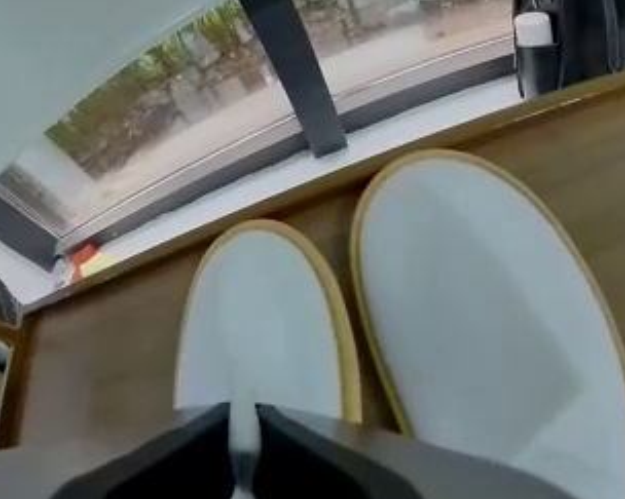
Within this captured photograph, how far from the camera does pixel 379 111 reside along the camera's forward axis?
66.5cm

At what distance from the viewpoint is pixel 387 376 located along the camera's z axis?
147mm

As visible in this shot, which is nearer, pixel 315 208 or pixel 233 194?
pixel 315 208

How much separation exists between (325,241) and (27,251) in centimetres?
101.1

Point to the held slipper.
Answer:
(266, 315)

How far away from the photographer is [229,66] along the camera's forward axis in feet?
2.13

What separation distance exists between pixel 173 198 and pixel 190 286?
624 mm

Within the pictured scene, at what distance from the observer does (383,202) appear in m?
0.17

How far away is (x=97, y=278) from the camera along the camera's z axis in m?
0.23

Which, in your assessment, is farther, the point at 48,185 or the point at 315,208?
the point at 48,185

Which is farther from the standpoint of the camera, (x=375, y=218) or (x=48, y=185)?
(x=48, y=185)

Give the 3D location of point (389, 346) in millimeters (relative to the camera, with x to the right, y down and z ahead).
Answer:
(38, 46, 149)

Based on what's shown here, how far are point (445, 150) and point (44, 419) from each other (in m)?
0.36

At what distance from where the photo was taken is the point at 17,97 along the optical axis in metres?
0.35

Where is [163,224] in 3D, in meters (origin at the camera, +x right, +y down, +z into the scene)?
(-0.382, -0.066, 0.737)

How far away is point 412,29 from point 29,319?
94.4 cm

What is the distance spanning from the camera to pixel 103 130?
690 millimetres

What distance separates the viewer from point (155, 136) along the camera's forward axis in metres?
0.74
